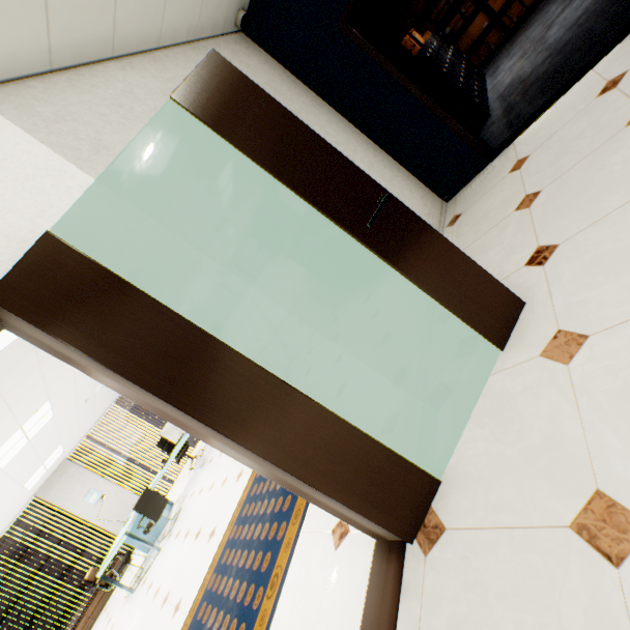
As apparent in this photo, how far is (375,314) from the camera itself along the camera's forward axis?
2381mm

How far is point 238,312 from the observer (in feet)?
5.94

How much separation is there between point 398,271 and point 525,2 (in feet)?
27.4

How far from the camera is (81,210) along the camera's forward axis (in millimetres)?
1641

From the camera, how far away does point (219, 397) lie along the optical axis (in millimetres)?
1407

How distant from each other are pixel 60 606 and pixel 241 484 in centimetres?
6477

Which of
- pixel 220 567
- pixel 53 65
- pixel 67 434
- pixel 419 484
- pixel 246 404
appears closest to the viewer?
pixel 246 404

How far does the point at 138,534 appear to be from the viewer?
732cm

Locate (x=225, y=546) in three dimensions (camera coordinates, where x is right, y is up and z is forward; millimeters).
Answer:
(-968, -2502, 3617)

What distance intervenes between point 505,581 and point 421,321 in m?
1.70

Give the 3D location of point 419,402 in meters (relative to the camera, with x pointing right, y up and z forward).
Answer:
(0.68, -0.57, 2.15)

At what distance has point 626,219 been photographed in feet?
5.37

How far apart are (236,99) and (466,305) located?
1529 mm

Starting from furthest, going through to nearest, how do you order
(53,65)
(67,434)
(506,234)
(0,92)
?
(67,434) > (506,234) > (53,65) > (0,92)

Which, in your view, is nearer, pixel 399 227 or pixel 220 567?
pixel 399 227

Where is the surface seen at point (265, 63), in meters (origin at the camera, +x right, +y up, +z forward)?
(-0.52, 2.66, 3.48)

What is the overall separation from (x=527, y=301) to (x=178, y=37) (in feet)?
11.0

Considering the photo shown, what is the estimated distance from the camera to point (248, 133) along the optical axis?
153 cm

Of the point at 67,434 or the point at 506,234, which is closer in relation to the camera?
the point at 506,234

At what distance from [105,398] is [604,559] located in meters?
10.6

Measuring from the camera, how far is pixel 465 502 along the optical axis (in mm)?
1485

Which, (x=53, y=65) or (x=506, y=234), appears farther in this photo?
(x=506, y=234)

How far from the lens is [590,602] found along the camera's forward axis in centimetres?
96
